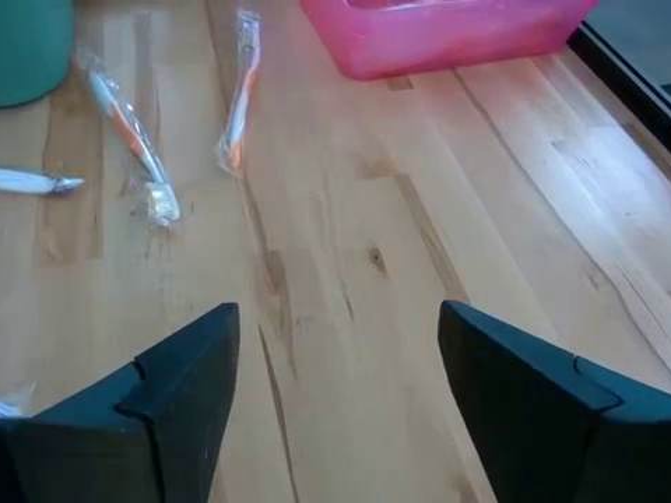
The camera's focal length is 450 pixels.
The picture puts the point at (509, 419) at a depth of 0.080 metres.
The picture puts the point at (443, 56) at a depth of 0.411 metres.
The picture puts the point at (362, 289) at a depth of 0.286 metres.
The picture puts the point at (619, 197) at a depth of 0.355 metres.
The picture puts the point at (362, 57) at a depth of 0.383 metres.
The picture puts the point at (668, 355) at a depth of 0.285 metres.
